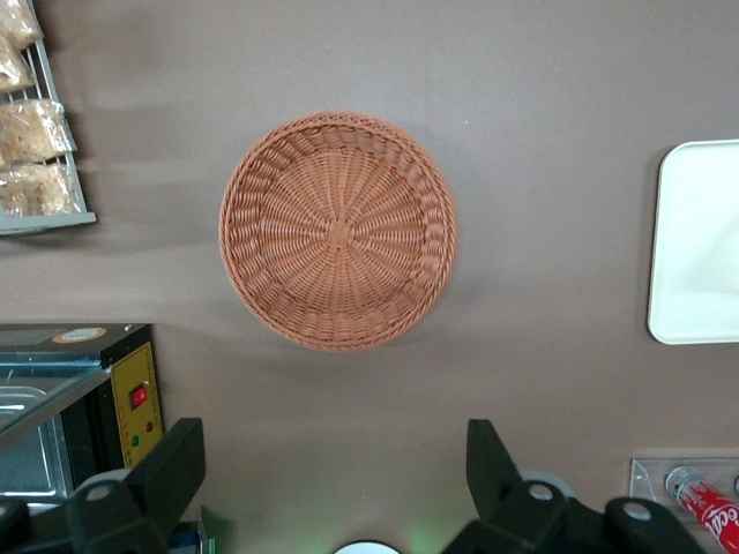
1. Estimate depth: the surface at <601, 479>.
around 66.1cm
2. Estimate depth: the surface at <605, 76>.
around 55.1cm
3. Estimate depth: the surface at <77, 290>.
around 63.4cm
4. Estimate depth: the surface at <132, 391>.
around 58.6cm
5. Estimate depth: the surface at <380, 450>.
around 66.5cm
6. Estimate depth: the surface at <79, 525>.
around 9.4cm
